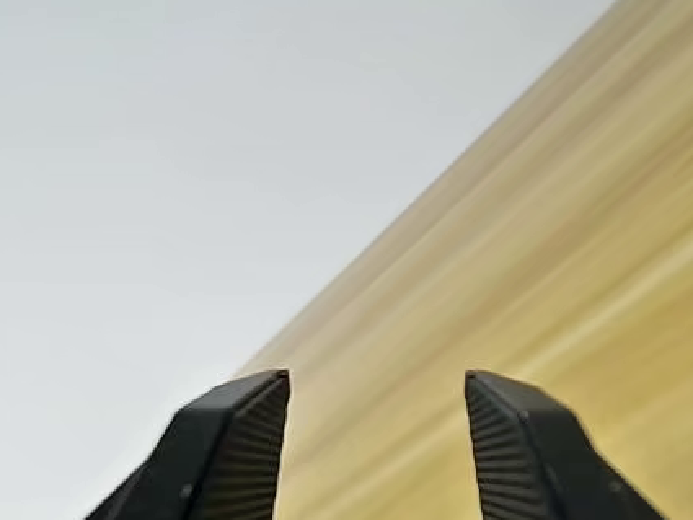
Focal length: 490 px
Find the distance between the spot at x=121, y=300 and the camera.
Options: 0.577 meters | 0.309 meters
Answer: 0.577 meters
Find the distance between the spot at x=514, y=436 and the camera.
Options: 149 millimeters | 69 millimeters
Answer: 69 millimeters
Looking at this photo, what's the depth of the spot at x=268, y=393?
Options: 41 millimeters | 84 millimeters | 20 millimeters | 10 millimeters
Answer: 84 millimeters
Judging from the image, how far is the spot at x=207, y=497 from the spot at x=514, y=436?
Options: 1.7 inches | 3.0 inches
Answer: 1.7 inches
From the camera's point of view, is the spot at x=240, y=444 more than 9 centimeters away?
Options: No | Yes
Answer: No
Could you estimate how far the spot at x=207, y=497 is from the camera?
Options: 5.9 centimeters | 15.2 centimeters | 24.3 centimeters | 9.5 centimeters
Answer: 5.9 centimeters
